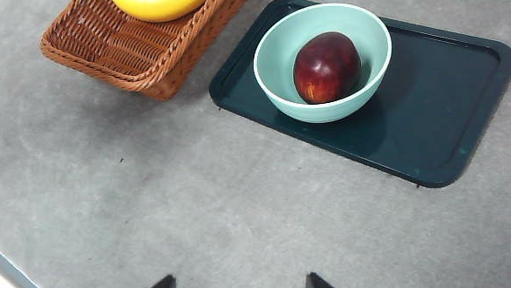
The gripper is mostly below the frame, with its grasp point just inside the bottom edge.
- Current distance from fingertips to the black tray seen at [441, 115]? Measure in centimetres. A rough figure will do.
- 31 cm
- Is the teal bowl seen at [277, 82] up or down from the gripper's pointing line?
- up
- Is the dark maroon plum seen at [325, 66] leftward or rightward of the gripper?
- right
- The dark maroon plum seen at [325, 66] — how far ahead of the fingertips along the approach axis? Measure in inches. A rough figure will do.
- 10 in
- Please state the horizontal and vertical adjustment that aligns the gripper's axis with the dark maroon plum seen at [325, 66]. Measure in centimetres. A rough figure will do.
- right by 8 cm, up by 5 cm
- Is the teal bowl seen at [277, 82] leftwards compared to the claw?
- no
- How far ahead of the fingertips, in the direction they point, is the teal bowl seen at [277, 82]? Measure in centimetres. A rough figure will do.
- 30 cm
